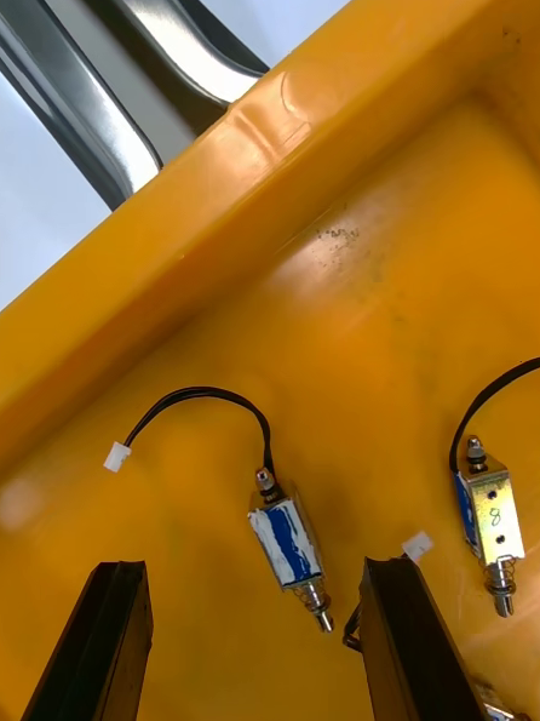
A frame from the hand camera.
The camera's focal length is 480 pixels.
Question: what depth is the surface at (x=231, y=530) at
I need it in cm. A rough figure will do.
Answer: Roughly 17 cm

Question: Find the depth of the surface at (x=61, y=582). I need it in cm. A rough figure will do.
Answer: Roughly 17 cm

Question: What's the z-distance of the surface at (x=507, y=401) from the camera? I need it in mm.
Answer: Roughly 159 mm

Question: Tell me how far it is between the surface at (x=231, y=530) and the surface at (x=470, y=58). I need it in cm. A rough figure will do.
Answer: Roughly 15 cm

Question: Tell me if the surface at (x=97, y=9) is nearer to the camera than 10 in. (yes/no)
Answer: Yes

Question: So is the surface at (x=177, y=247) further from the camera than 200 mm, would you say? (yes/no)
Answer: No

